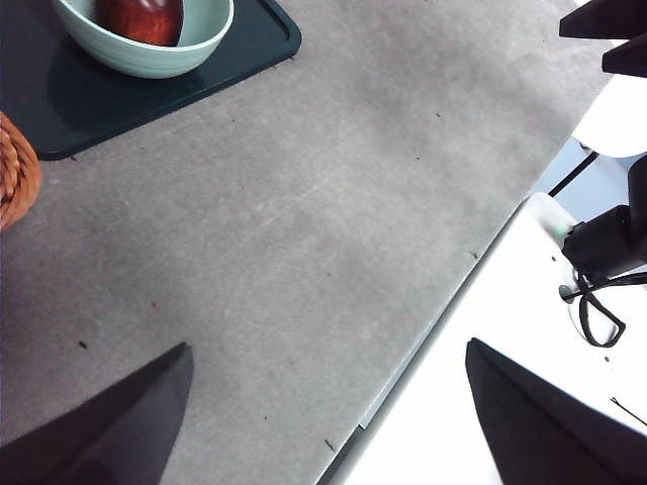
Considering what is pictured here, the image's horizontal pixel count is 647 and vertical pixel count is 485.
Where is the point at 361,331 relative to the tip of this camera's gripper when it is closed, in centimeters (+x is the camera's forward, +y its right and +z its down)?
(21.6, 2.1, 3.6)

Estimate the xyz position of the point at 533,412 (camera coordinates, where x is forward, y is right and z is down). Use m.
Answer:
(0.087, 0.038, 0.032)

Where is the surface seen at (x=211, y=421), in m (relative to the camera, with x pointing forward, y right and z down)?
(0.271, -0.070, 0.105)

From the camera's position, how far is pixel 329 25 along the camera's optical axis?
1.538ft

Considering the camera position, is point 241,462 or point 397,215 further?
point 397,215

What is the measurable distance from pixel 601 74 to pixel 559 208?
0.341 metres

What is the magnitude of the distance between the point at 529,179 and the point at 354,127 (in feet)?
0.724

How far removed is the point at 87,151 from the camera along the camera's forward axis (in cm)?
30.4

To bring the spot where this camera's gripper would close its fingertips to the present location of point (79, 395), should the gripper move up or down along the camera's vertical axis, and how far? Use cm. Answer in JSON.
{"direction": "down", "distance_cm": 5.2}

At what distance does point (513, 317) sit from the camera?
413 millimetres

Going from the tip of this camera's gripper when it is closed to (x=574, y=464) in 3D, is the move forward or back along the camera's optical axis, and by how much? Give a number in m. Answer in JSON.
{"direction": "back", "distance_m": 0.048}

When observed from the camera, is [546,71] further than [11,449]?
Yes

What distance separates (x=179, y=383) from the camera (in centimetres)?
11.2

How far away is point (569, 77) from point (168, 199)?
0.604 meters

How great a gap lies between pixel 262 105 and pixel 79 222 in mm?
175

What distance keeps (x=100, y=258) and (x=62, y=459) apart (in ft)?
0.758

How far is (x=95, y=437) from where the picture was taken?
0.080 metres

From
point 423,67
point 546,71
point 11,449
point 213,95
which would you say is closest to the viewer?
point 11,449

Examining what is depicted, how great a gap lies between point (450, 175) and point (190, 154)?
25.2cm

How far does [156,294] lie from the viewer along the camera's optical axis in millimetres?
286

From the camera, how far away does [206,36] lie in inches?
13.64

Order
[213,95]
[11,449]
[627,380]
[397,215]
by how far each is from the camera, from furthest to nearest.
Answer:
[627,380], [397,215], [213,95], [11,449]

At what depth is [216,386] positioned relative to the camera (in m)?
0.280

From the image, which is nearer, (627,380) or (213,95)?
(213,95)

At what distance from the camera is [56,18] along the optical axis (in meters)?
0.332

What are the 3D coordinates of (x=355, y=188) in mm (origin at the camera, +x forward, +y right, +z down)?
(394, 21, -47)

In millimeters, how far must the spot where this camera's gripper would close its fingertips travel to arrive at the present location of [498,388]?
42
